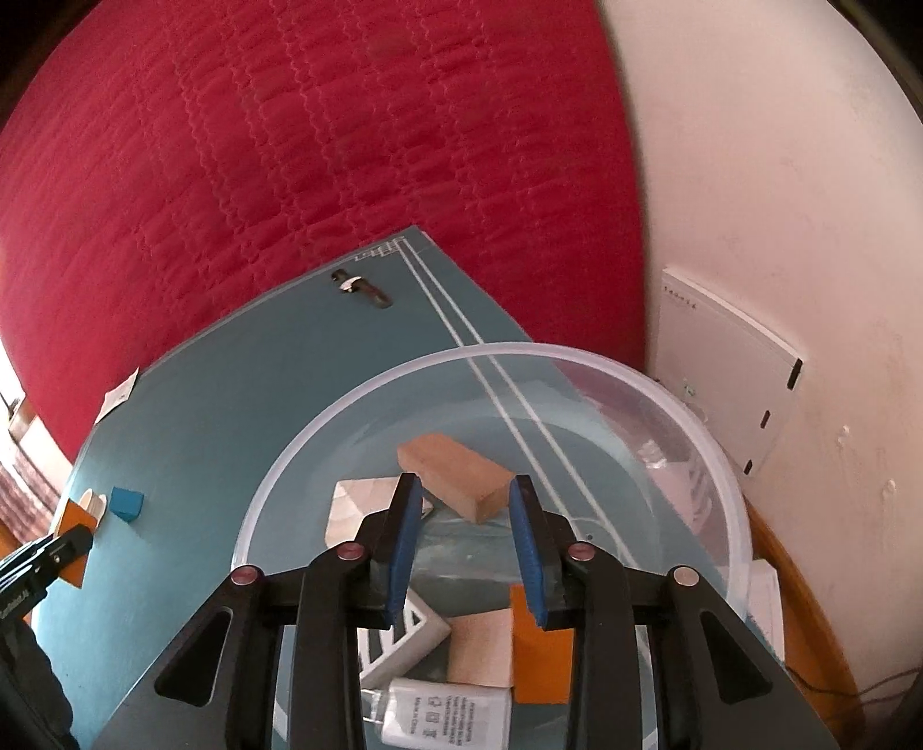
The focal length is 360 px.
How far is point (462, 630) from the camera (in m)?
0.117
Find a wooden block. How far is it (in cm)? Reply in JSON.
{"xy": [466, 480], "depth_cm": 15.6}
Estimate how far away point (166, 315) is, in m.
0.505
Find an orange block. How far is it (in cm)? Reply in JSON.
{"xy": [543, 657], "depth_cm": 9.2}
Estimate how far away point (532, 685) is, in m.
0.088
